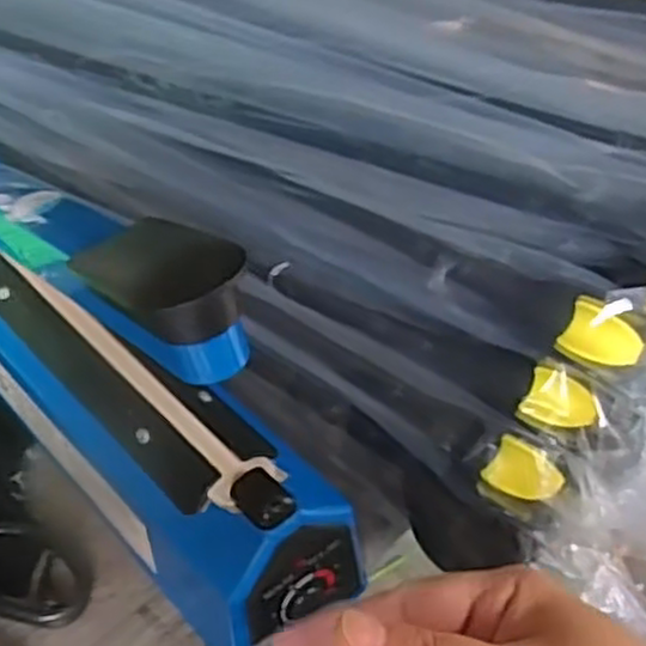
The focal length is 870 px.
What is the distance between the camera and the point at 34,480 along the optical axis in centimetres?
42.4

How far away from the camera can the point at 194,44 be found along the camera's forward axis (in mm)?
510

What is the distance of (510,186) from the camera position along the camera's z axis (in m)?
0.385

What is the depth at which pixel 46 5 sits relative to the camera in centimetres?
56.5

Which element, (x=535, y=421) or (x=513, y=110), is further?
(x=513, y=110)

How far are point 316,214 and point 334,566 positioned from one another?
0.621ft

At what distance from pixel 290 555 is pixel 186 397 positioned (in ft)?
0.261

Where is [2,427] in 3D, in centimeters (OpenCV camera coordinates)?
(-16.5, 5.4, 44.4)

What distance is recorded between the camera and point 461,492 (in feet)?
1.214

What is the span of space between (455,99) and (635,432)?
0.190 m

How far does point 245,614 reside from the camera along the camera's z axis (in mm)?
320

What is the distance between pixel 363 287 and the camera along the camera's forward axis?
445mm

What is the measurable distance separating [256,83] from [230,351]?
9.99 inches

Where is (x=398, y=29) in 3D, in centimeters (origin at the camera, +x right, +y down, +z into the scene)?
(4.5, -17.1, 53.4)

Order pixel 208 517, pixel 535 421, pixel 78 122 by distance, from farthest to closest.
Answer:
1. pixel 78 122
2. pixel 535 421
3. pixel 208 517

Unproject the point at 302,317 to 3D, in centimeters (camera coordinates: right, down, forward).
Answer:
(-1.1, -0.2, 44.7)

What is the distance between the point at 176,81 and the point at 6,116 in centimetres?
12.0

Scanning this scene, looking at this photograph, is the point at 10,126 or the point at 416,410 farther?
the point at 10,126

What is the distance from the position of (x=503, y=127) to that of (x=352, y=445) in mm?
169

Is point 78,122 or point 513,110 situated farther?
point 78,122

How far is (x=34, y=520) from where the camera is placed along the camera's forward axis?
0.408 metres

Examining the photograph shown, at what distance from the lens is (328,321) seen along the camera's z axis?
17.50 inches

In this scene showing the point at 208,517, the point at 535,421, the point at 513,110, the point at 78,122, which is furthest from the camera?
the point at 78,122
